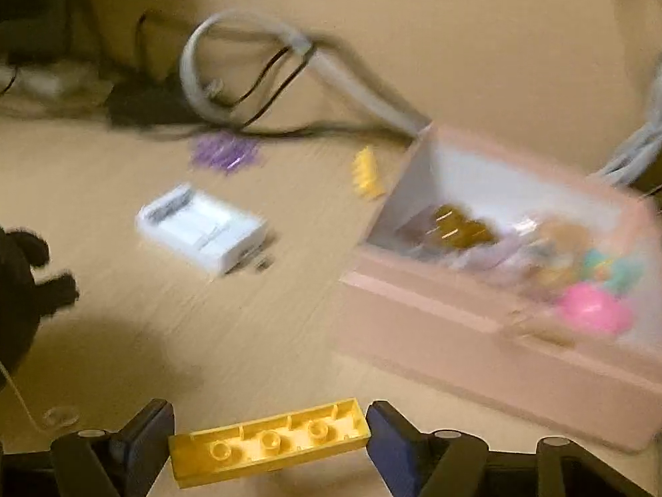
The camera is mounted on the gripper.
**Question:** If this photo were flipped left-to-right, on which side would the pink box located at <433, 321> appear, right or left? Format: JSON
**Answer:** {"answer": "left"}

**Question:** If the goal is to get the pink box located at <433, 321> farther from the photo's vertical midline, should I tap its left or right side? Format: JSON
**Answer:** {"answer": "left"}

